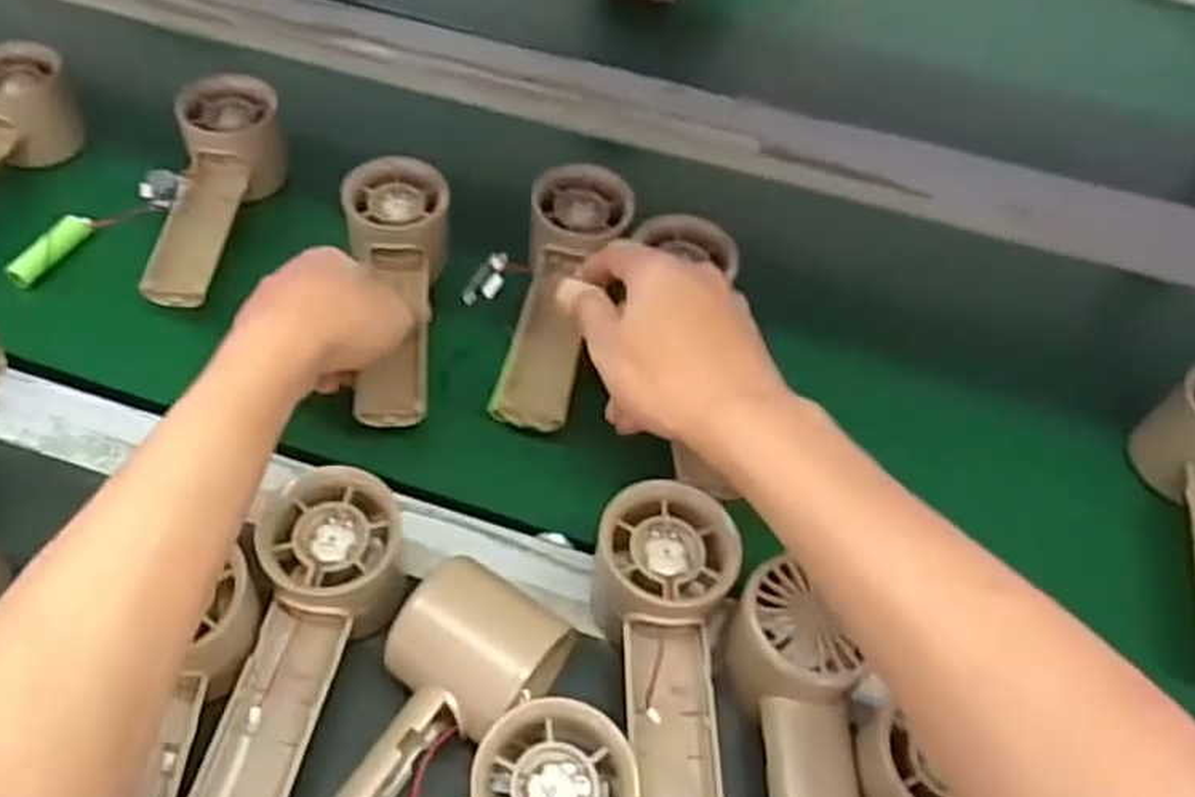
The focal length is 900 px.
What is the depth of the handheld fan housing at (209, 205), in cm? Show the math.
Endpoints: (239, 73), (194, 309)
True span ≈ 13.6 cm
Span in pixels = √((239 - 194)² + (309 - 73)²) = 240 px
Distance = focal length × true span / span in pixels = 900 × 13.6 / 240 = 51.0 cm
